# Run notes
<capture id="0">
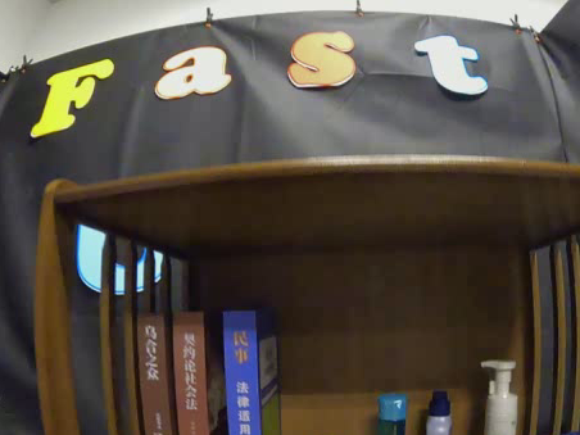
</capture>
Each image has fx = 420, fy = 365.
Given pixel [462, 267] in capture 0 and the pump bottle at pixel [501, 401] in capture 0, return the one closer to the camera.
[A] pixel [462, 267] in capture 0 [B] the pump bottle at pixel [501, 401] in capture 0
[B] the pump bottle at pixel [501, 401] in capture 0
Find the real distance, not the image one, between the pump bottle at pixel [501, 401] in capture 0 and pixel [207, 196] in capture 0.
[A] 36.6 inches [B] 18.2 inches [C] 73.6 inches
[B] 18.2 inches
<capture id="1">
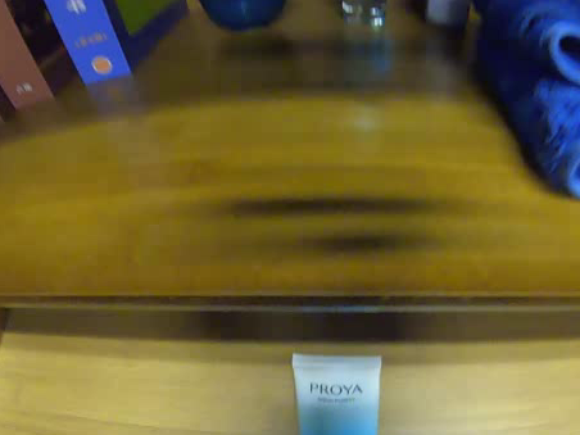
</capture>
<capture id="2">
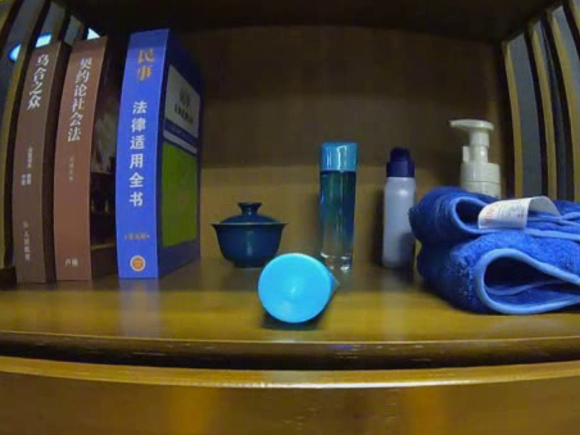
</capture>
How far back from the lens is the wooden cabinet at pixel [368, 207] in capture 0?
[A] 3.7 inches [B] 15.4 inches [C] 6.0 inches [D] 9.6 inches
[B] 15.4 inches
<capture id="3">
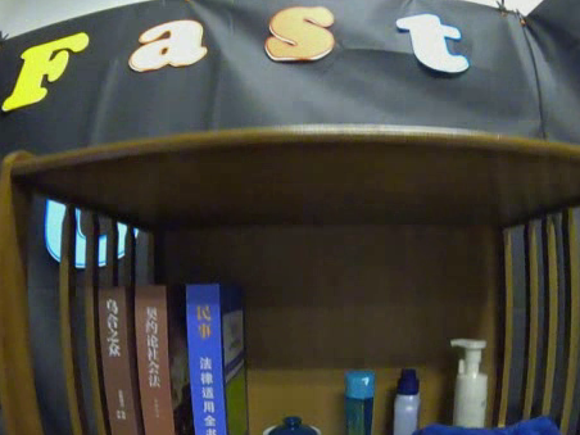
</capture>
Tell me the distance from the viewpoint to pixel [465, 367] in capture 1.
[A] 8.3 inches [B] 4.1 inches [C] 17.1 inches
[A] 8.3 inches
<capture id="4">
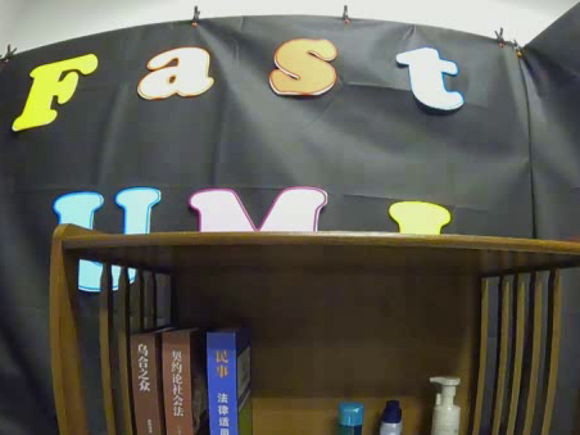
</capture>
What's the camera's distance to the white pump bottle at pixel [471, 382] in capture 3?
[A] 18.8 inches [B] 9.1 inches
[A] 18.8 inches
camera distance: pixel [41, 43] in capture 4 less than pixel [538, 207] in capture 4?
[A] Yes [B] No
[B] No
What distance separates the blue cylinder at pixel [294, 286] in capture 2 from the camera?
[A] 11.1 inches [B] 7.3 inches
[B] 7.3 inches
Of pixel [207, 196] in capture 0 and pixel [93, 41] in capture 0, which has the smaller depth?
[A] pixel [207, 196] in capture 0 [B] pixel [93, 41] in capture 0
[A] pixel [207, 196] in capture 0
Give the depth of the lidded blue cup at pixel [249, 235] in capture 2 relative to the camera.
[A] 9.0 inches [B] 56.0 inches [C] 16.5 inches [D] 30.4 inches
[C] 16.5 inches
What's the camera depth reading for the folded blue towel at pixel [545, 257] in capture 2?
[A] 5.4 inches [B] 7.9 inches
[B] 7.9 inches
